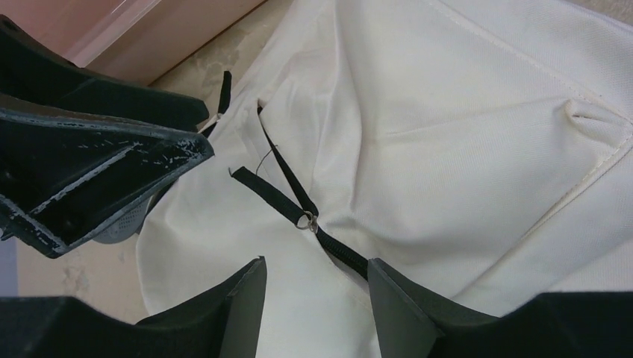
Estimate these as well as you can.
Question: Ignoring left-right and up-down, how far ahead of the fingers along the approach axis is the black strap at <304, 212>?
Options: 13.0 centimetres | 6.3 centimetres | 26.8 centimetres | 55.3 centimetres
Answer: 6.3 centimetres

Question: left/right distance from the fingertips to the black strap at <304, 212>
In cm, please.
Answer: 0.9 centimetres to the left

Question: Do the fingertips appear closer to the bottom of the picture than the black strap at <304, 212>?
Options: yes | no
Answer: yes

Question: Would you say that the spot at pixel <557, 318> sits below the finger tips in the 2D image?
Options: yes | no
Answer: yes

